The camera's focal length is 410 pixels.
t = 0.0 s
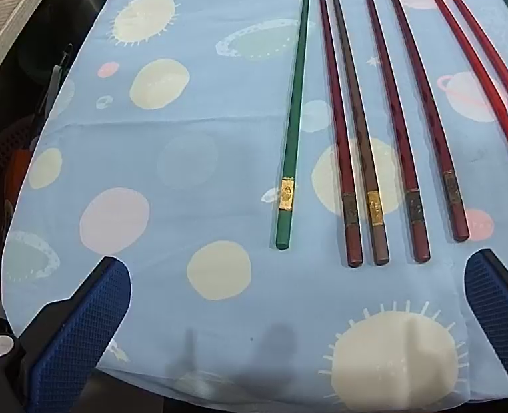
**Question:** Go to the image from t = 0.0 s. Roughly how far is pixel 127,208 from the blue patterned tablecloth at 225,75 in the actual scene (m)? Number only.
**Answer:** 0.11

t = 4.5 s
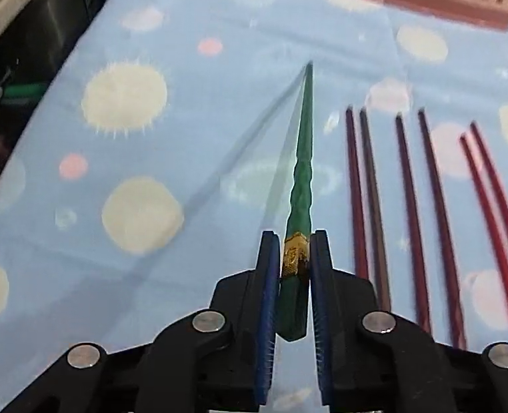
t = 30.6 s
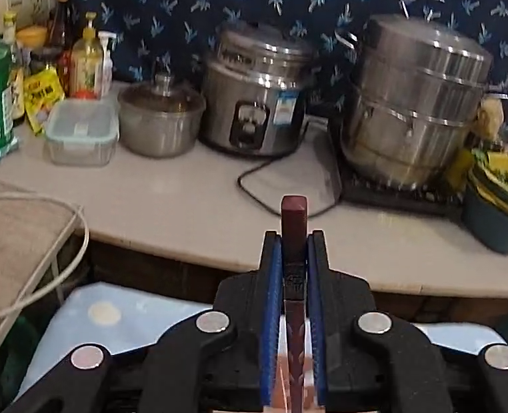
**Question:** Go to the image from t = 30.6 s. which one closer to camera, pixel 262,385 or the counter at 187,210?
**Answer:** pixel 262,385

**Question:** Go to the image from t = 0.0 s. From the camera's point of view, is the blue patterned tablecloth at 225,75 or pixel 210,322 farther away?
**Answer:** blue patterned tablecloth at 225,75

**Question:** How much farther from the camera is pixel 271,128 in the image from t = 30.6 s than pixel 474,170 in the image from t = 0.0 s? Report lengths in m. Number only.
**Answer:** 0.63

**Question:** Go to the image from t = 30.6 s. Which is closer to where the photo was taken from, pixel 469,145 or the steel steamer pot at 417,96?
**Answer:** steel steamer pot at 417,96

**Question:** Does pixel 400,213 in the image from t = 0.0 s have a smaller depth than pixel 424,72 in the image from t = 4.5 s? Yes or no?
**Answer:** yes

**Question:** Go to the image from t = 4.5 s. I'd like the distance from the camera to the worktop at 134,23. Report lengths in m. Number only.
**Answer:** 0.30

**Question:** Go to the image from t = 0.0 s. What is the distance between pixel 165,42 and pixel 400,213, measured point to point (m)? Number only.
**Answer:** 0.23

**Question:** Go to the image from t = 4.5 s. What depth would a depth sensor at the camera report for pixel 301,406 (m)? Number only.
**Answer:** 0.19

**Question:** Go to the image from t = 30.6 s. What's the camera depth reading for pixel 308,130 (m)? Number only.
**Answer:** 1.09

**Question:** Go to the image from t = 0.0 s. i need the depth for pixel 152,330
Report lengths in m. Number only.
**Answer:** 0.21

